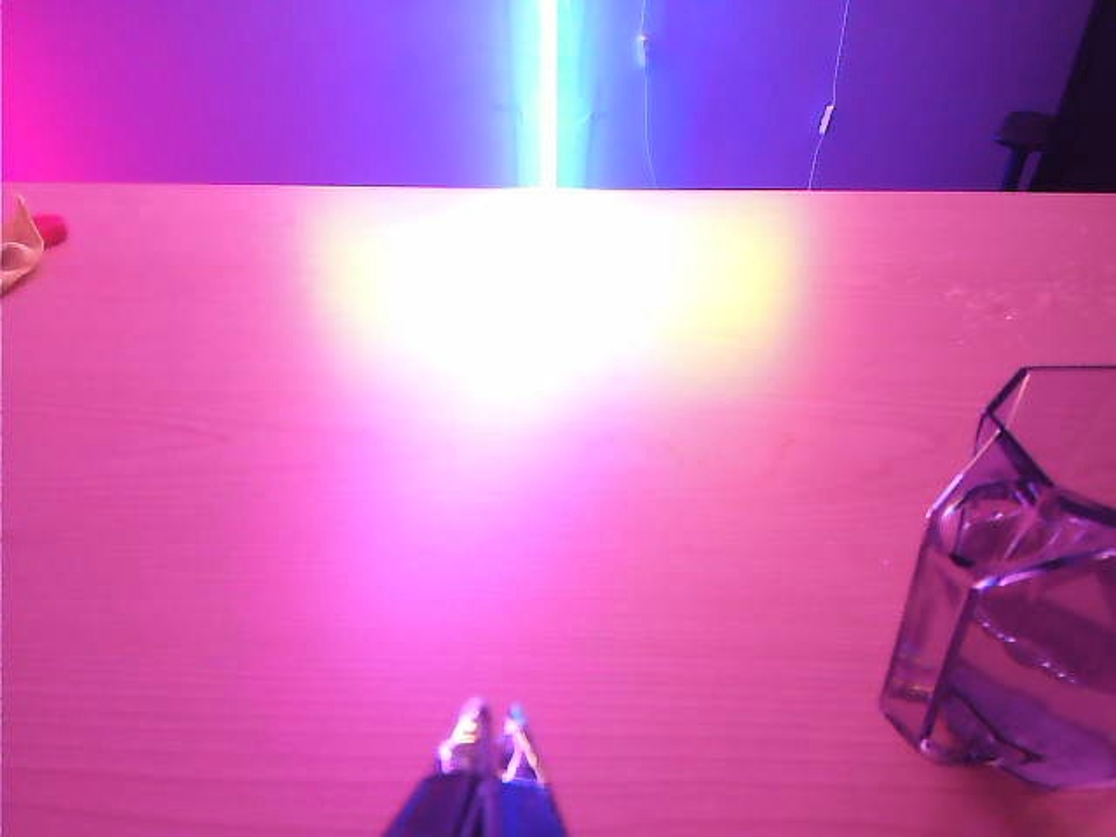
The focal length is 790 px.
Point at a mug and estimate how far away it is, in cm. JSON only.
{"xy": [1020, 585], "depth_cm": 17.6}
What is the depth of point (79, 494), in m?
0.341
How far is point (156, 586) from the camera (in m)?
0.296
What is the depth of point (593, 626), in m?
0.281
